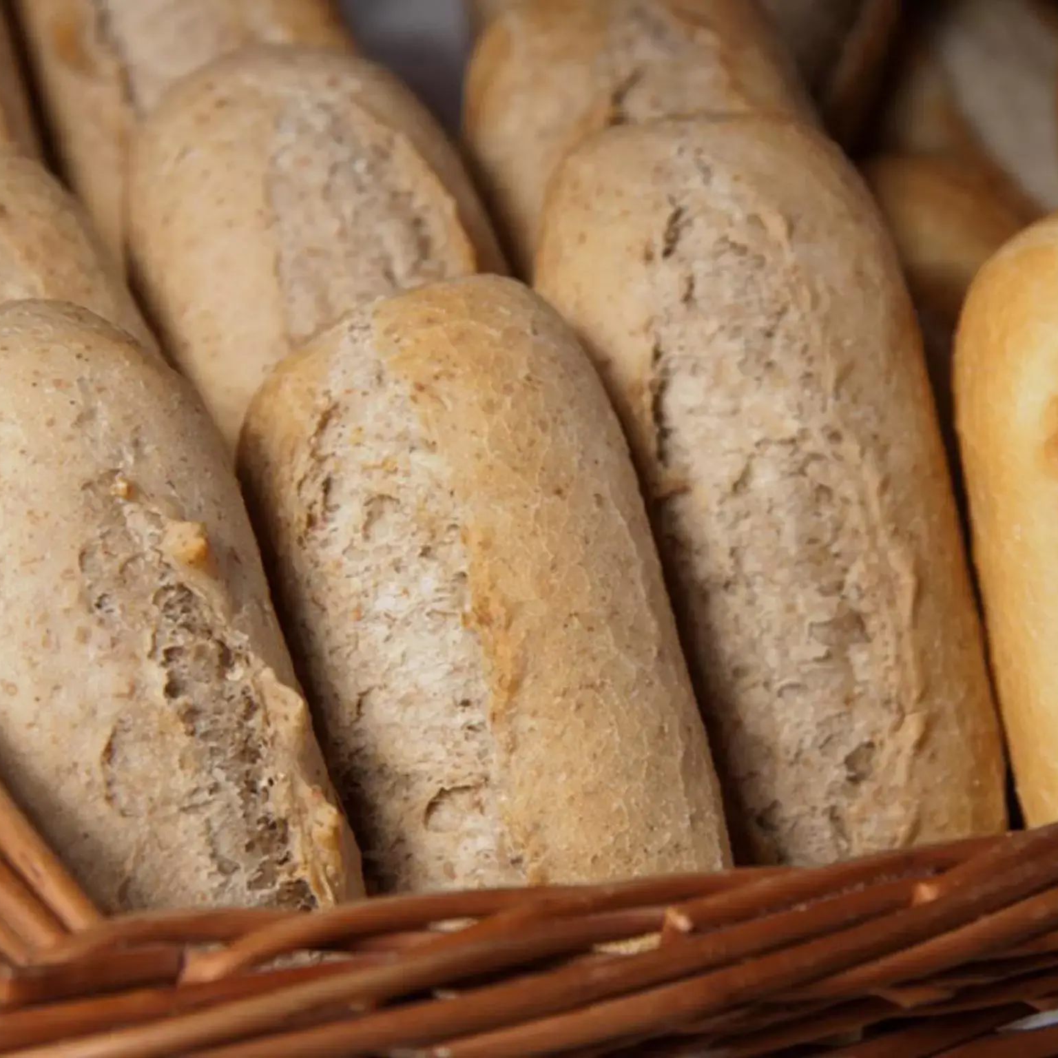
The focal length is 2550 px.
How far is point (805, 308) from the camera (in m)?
0.53
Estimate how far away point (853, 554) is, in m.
0.52
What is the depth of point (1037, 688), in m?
0.53
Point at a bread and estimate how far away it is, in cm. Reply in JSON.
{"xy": [783, 479], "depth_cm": 52.2}
